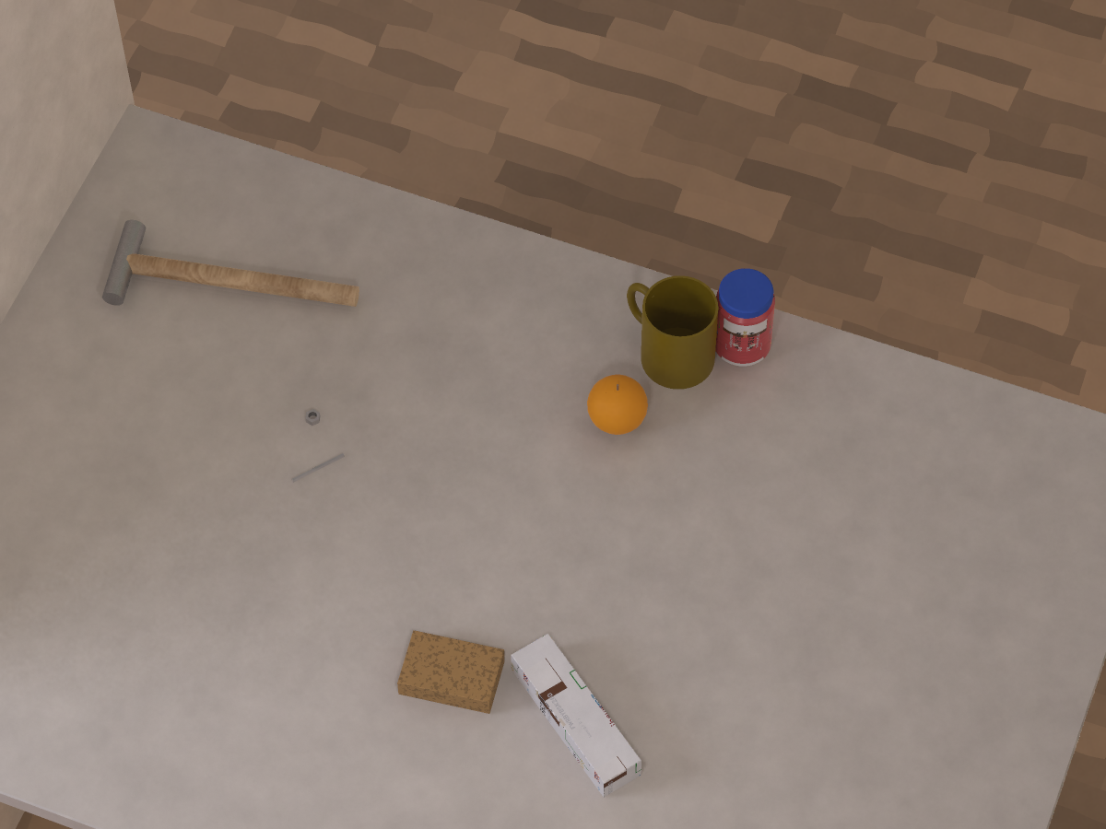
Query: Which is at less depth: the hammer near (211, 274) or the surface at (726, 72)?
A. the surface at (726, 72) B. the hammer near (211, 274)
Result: B
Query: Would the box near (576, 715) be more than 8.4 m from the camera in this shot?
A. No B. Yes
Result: A
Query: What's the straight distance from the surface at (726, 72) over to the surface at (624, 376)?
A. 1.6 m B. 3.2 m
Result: A
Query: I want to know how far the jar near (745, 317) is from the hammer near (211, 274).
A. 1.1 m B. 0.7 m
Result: B
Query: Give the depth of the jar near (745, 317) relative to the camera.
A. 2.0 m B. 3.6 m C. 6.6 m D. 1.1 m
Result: B
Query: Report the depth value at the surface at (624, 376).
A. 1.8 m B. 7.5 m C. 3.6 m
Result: C
